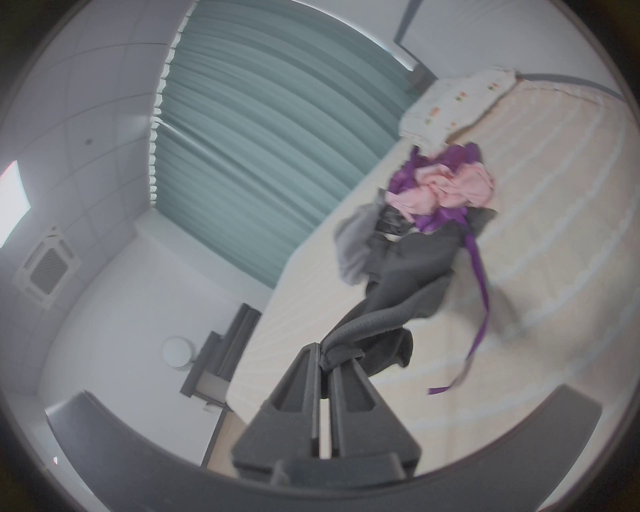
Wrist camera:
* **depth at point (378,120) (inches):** 44
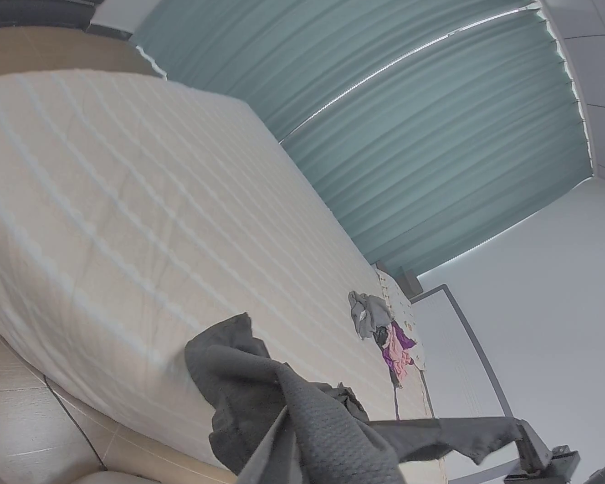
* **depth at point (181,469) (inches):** 16
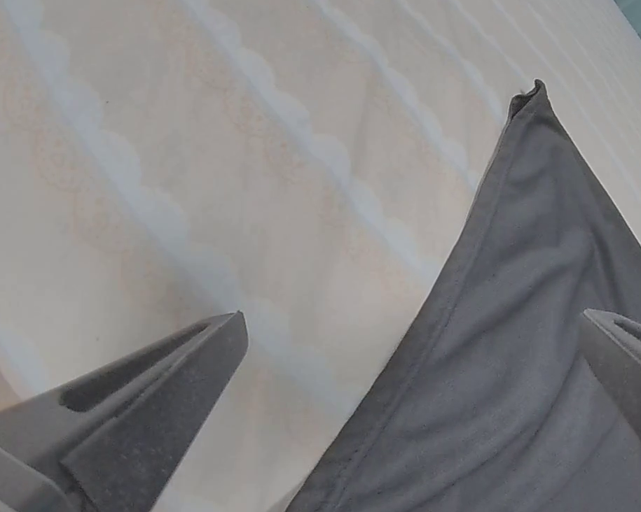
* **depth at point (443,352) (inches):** 7
